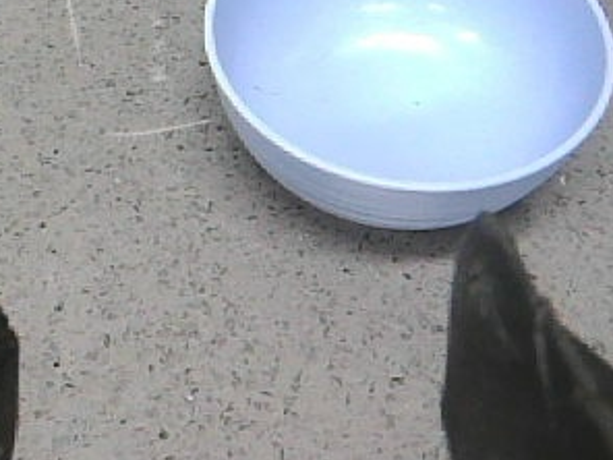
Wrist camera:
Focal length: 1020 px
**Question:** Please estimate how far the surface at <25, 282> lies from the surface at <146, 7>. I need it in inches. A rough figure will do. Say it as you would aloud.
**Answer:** five inches

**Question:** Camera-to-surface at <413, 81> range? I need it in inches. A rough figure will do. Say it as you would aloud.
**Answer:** fifteen inches

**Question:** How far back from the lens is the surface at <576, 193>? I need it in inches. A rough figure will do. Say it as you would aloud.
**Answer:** fifteen inches

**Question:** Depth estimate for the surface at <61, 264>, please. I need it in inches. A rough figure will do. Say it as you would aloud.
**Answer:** thirteen inches

